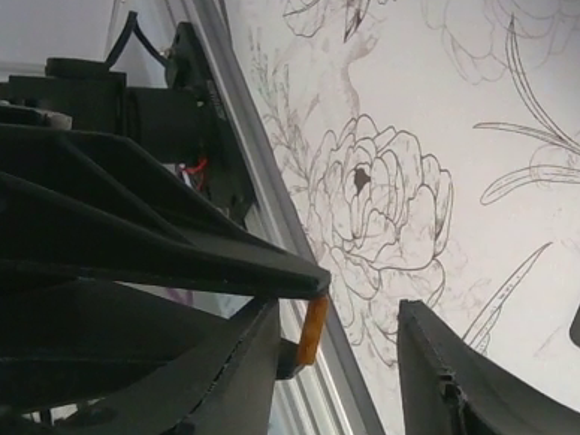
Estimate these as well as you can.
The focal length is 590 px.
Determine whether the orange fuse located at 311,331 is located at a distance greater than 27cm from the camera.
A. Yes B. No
B
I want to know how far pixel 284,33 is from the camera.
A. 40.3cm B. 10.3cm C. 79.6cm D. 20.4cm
A
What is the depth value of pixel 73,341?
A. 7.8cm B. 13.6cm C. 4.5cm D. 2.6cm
B
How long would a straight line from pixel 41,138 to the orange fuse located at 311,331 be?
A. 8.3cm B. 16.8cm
A
